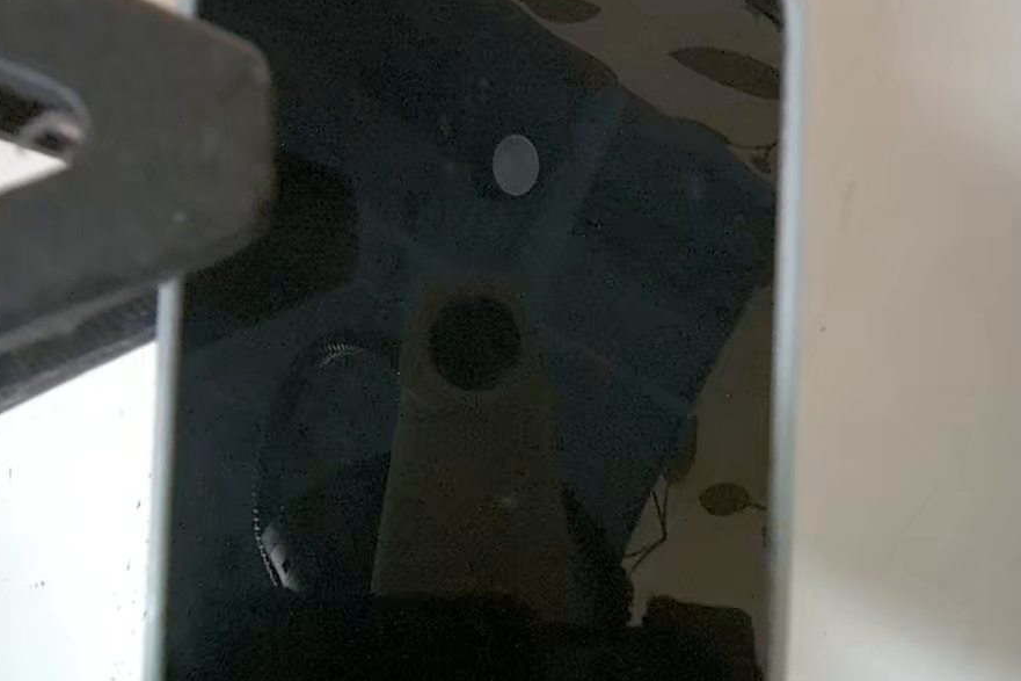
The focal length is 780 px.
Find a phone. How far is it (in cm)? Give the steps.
Pixel: (475, 442)
Edges: (160, 461), (787, 481)
Size in pixels = sqrt((787 - 160)**2 + (481 - 461)**2) = 627 px
Actual size ~ 7.4 cm
Depth = focal length * actual size / size in pixels = 780 * 7.4 / 627 = 9.2 cm
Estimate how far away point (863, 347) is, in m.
0.158
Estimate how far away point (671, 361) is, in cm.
9.2
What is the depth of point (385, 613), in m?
0.091
